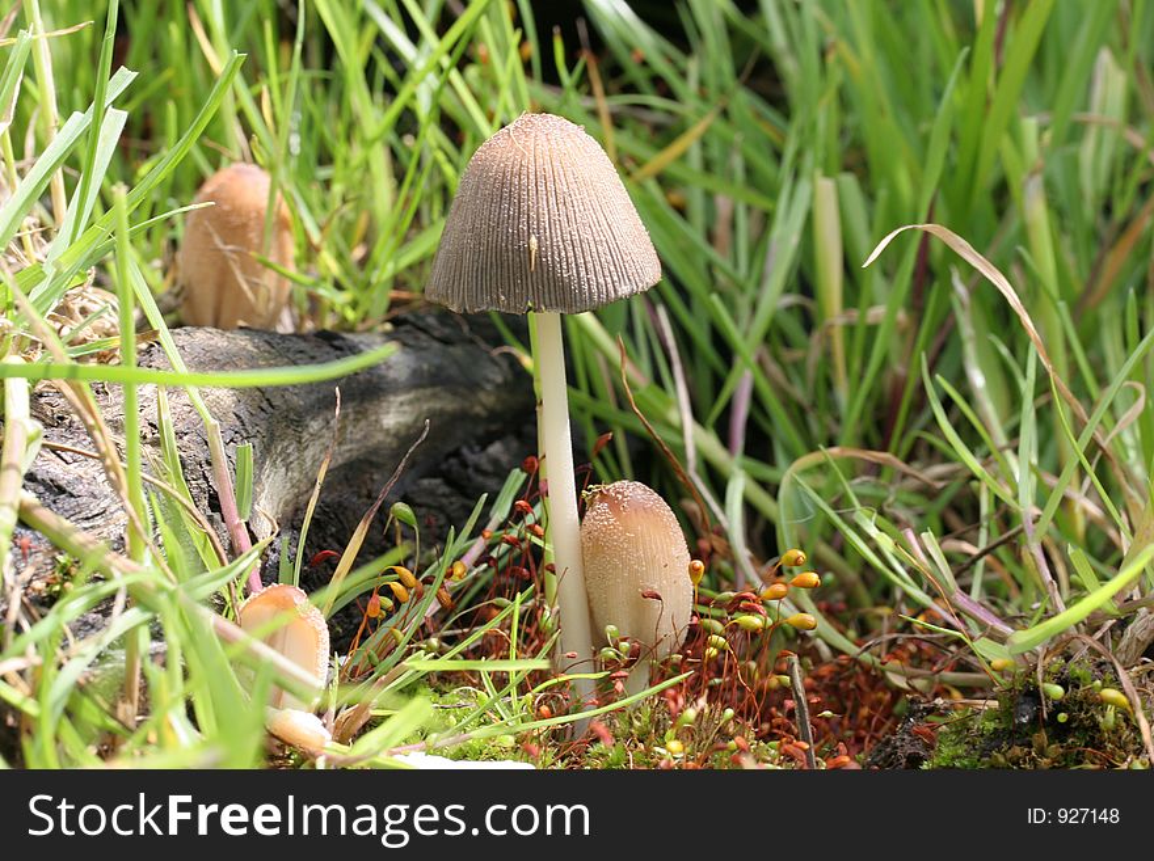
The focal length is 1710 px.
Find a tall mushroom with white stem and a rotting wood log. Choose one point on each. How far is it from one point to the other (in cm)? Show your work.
Tall mushroom with white stem: pixel (546, 271), depth ~ 17.0 cm
Rotting wood log: pixel (303, 434), depth ~ 20.3 cm
Difference across the image ~ 3.4 cm
Depth difference = 20.3 - 17.0 = 3.3 cm
Distance = sqrt(difference across the image**2 + depth difference**2) = sqrt(3.4**2 + 3.3**2) = 4.7 cm
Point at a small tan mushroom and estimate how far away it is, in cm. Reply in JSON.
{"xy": [636, 570], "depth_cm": 18.2}
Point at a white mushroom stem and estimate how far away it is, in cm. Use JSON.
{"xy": [561, 505], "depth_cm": 18.4}
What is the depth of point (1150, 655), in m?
0.182
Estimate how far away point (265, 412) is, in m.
0.197
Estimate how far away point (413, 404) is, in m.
0.222
